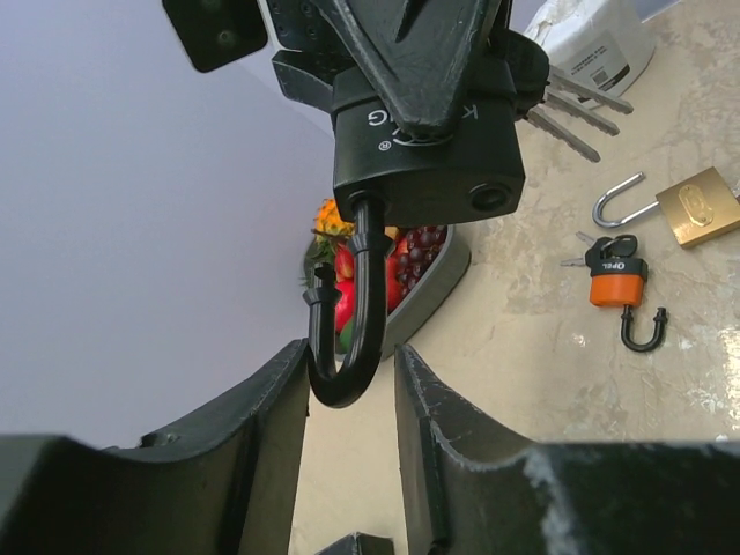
### Question for the scene: gripper goes 70 centimetres ahead in its facing direction — is the fruit tray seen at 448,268 still beyond it? Write 1 for yes and 0 for no.
0

### From the tips of the fingers, how far forward along the approach axis is the brass padlock seen at 700,207, in cm?
I'd say 22.0 centimetres.

### What lateral offset separates the fruit tray from the gripper's fingertips, in cm?
Around 9.7 centimetres to the right.

### Lateral offset direction of the brass padlock seen at 700,207 relative to the TCP: left or right?
I'd say right.

